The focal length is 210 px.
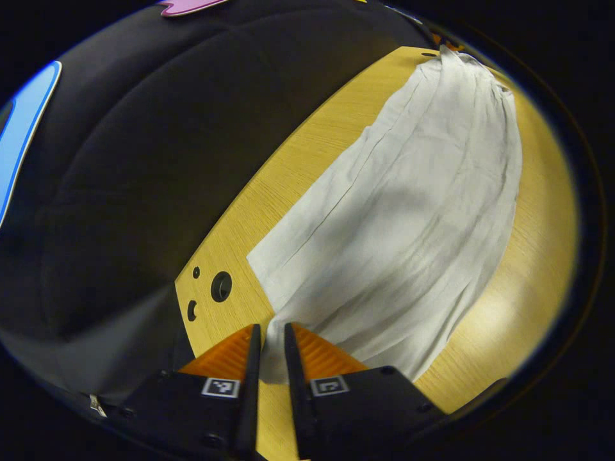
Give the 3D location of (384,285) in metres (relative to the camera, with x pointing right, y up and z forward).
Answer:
(0.067, -0.052, 0.162)

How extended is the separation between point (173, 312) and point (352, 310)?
0.432 meters

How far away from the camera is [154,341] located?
0.317 meters

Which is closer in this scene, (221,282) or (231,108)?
(231,108)

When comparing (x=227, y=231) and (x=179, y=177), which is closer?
(x=179, y=177)

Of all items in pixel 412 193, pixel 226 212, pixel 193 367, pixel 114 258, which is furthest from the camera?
pixel 226 212

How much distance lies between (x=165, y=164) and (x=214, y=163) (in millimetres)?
79

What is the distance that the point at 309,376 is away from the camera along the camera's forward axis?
0.076 meters

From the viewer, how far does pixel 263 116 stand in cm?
26.9

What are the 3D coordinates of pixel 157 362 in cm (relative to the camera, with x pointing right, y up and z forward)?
(-35.6, -38.7, 30.9)

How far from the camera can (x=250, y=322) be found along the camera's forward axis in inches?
9.05

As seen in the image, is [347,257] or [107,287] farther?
[107,287]

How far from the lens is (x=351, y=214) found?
219 mm

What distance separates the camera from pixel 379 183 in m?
0.207

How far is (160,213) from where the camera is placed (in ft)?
0.828

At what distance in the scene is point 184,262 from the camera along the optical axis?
36.8 centimetres

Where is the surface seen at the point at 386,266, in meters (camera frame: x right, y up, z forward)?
(0.069, -0.034, 0.164)

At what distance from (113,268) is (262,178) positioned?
32.7 centimetres

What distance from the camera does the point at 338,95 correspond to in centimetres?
33.3

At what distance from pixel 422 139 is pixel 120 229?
42.7cm

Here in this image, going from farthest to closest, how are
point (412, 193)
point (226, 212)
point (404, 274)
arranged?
point (226, 212) > point (412, 193) > point (404, 274)

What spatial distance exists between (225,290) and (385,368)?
265 mm

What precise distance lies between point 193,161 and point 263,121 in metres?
0.132
